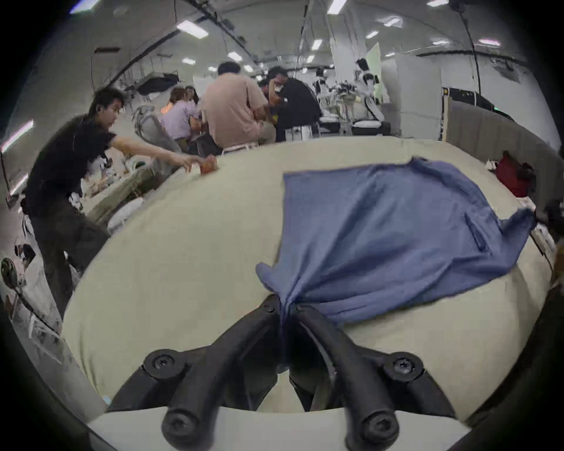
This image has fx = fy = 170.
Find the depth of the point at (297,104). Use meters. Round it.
1.48 m
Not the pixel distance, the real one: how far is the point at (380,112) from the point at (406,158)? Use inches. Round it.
106 in
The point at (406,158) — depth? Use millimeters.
498 mm
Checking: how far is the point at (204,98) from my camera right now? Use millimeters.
1036 mm
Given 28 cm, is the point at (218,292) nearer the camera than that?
Yes
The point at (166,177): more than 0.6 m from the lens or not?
Yes
